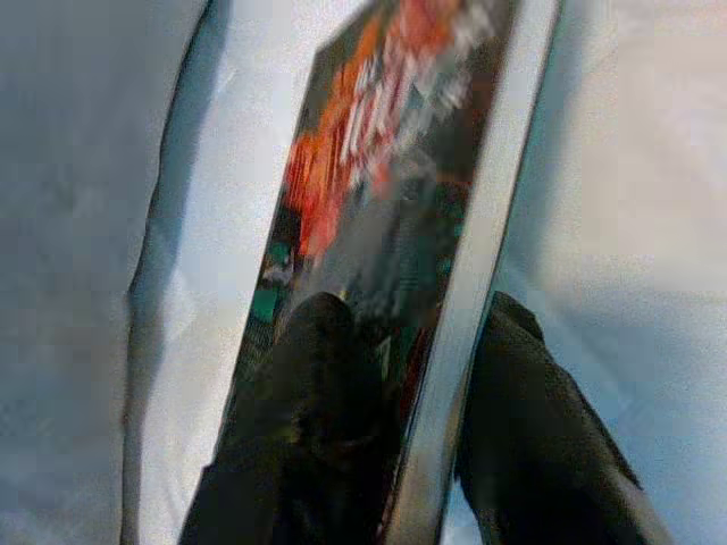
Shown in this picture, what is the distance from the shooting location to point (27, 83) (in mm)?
186

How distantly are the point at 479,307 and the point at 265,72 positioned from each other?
0.202 meters

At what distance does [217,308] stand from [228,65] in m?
0.133

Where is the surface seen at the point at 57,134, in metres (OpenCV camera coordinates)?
(-0.130, -0.057, 0.195)

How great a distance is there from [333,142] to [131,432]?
17.1 centimetres

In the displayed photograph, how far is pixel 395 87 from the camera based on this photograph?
0.132 m

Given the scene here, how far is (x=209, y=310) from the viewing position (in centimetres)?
21.2

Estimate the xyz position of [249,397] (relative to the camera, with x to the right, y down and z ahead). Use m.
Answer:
(-0.017, 0.020, 0.070)

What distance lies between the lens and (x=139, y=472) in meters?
0.217

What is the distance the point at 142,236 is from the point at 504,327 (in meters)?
0.216

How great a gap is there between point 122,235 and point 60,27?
0.092 meters

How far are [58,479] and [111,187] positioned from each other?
0.435 ft

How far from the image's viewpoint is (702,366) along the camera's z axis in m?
0.117

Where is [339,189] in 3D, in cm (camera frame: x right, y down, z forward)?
(-0.8, -2.6, 15.0)

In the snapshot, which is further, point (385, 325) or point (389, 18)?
point (389, 18)

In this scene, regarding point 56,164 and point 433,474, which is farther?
point 56,164

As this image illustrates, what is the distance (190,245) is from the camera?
0.746 ft

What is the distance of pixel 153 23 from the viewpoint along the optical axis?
0.766ft

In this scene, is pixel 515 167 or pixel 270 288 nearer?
pixel 515 167

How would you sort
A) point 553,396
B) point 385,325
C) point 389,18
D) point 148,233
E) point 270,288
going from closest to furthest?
point 553,396 < point 385,325 < point 389,18 < point 270,288 < point 148,233

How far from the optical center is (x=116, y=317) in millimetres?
228

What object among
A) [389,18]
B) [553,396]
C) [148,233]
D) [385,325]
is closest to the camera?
[553,396]

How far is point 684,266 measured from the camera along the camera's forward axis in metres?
0.124
